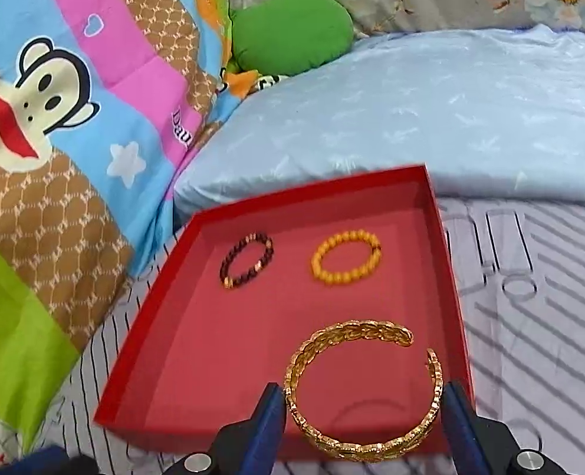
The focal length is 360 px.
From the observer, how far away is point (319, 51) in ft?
2.927

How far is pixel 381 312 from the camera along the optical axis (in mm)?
253

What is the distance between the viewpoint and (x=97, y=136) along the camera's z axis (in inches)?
16.96

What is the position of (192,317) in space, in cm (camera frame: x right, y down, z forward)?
(-9.5, 7.1, 32.7)

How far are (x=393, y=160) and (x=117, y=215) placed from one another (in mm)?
339

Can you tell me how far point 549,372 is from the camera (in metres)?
0.167

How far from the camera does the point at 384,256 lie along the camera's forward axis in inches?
11.78

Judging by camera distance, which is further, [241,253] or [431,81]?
[431,81]

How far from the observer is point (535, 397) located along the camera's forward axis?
15.9 cm

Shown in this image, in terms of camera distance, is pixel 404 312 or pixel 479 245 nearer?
pixel 404 312

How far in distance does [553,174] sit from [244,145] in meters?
0.410

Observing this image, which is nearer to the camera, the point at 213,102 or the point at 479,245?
the point at 479,245

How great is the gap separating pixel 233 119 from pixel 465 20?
71.2 centimetres

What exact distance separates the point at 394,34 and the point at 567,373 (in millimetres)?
1050

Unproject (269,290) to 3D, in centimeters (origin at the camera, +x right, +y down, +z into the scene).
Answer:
(-2.1, 4.6, 31.7)

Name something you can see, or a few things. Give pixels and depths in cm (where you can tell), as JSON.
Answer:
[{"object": "orange beaded bracelet", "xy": [347, 259]}, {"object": "red tray", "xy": [158, 370], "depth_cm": 28.2}, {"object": "dark beaded bracelet", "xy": [246, 261]}]

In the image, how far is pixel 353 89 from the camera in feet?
2.015

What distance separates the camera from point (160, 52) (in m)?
0.558
